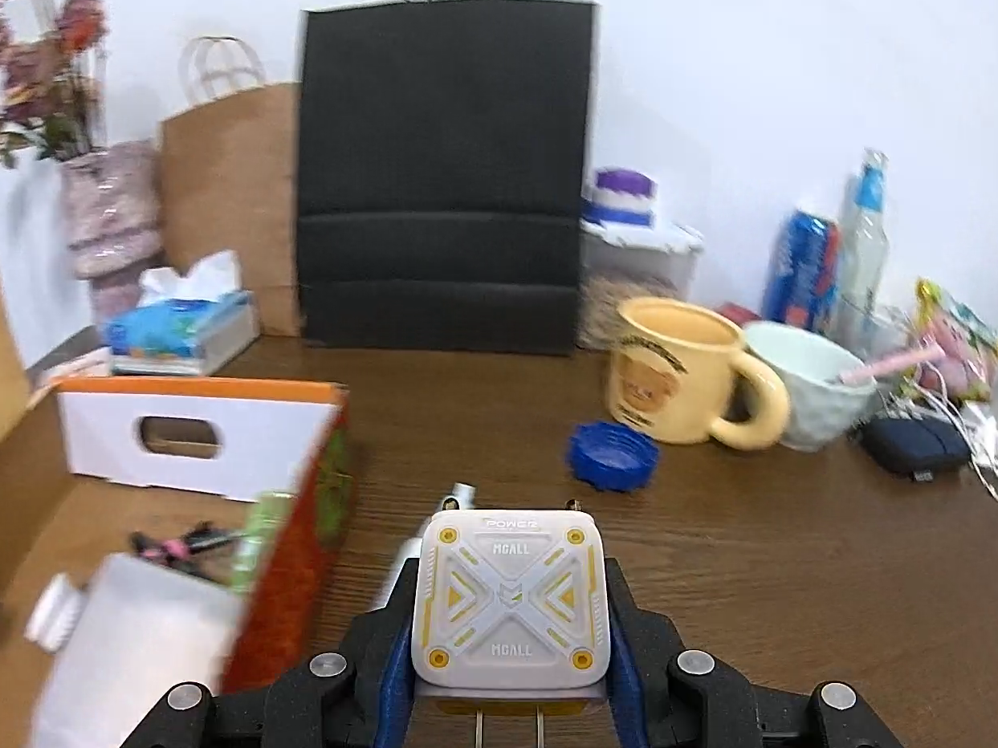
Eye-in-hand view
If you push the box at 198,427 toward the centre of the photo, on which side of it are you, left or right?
left
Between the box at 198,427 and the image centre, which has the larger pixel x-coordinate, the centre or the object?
the centre
